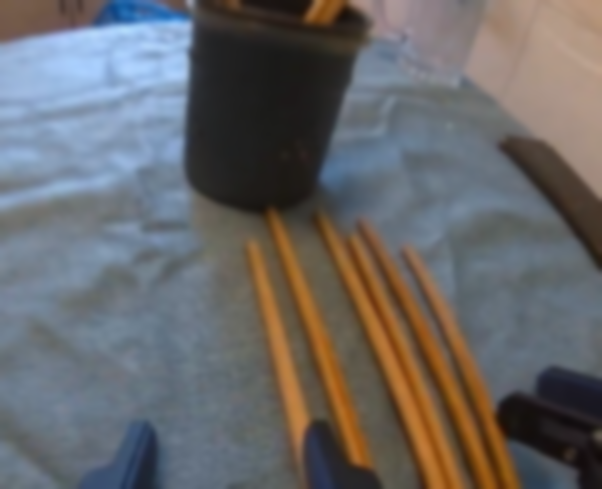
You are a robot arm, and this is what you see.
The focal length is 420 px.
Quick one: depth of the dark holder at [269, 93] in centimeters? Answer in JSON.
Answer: {"result_cm": 16.9}
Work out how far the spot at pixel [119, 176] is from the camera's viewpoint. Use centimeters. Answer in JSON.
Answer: {"result_cm": 21.6}
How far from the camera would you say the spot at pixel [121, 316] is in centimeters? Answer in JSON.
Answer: {"result_cm": 15.4}
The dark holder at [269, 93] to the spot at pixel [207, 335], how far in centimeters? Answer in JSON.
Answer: {"result_cm": 10.2}
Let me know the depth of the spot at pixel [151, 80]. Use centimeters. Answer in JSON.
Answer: {"result_cm": 31.3}
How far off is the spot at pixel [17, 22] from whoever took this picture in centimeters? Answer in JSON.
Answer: {"result_cm": 97.9}
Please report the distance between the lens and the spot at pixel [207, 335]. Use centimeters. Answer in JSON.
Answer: {"result_cm": 15.7}
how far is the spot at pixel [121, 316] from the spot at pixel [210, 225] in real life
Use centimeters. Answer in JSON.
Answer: {"result_cm": 6.6}
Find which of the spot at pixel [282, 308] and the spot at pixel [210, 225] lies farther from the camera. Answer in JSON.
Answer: {"result": "spot at pixel [210, 225]"}
